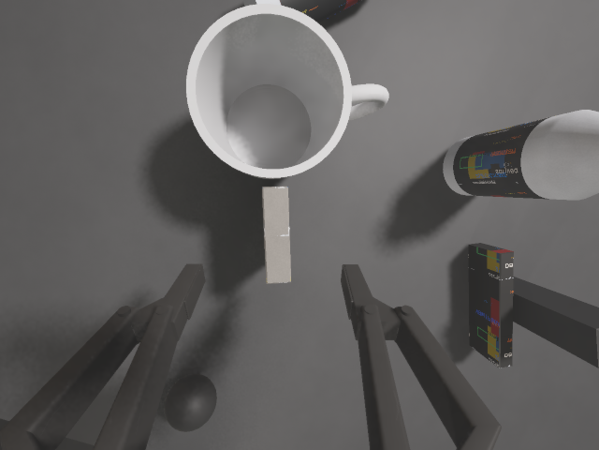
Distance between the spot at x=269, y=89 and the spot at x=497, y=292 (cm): 26.3 centimetres
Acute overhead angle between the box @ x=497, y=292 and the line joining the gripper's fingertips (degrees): 84°
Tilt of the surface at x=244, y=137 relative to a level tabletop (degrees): 0°
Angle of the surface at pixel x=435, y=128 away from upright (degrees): 90°
